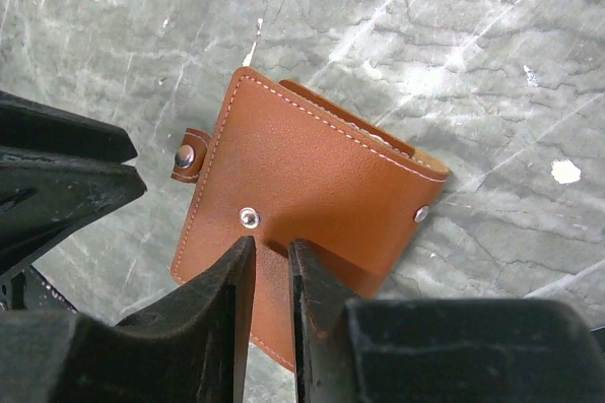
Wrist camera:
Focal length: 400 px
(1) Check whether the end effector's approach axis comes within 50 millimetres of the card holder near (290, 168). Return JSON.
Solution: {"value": true}
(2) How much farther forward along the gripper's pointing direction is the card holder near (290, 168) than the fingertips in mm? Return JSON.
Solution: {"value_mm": 15}
